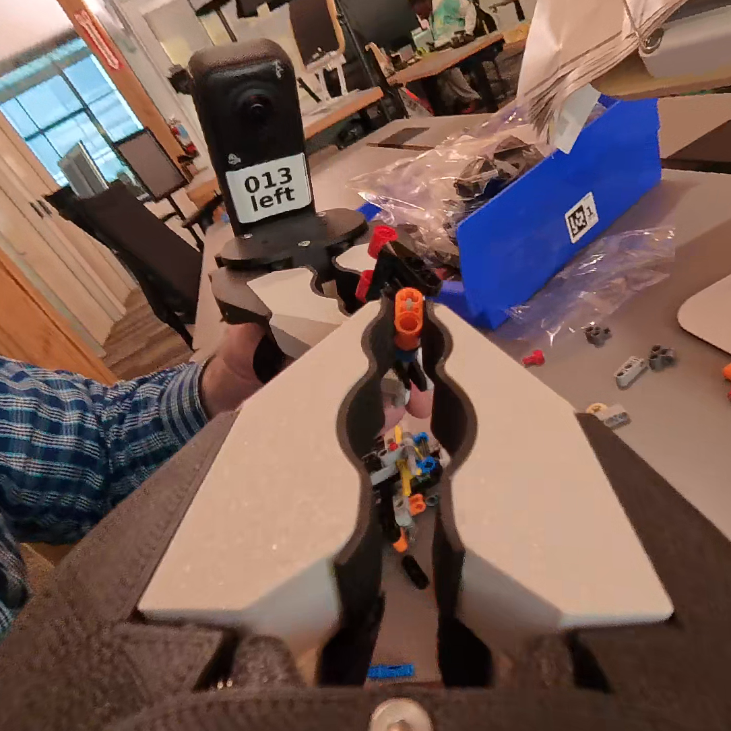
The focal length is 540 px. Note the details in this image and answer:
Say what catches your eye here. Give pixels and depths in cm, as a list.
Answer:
- orange connector (409, 312): 13.5 cm
- blue bin (558, 216): 45.8 cm
- partly built lego assembly (405, 471): 33.0 cm

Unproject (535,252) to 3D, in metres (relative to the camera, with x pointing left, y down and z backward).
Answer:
(-0.150, -0.097, -0.455)

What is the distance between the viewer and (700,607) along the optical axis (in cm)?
6.2

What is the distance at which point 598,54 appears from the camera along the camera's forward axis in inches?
11.45

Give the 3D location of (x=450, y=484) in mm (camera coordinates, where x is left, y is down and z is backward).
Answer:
(-13, 18, -80)

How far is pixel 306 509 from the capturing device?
0.077 metres

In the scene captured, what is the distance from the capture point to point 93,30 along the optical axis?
433.7 centimetres

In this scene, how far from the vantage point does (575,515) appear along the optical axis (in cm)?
7.4

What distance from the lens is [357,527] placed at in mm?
74

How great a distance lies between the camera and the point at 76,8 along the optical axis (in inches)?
168.37

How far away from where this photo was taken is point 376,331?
0.118 meters
